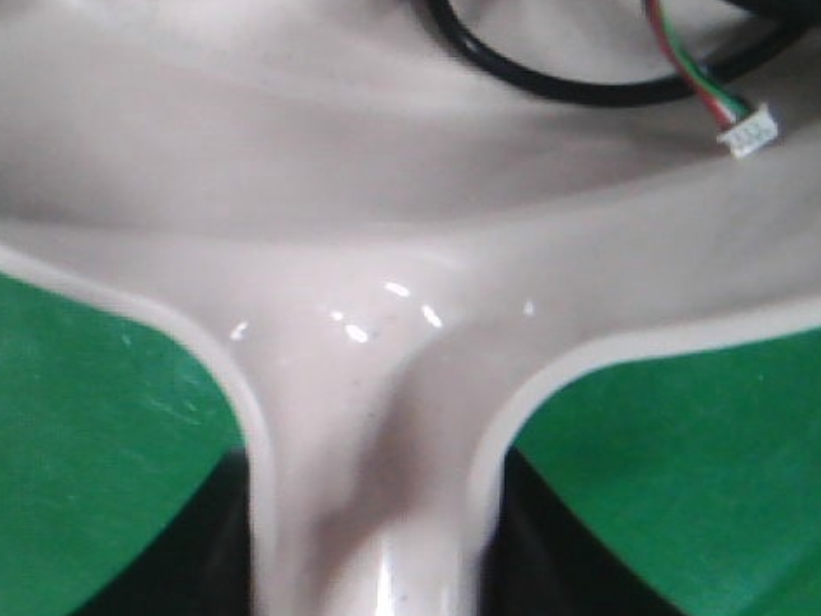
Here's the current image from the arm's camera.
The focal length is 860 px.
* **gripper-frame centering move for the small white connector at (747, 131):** 2.0 in right / 1.9 in up.
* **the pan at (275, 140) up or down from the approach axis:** Up.
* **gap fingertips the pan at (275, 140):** 2.4 in.
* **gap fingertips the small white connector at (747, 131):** 2.8 in.
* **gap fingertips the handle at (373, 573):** 1.0 in.
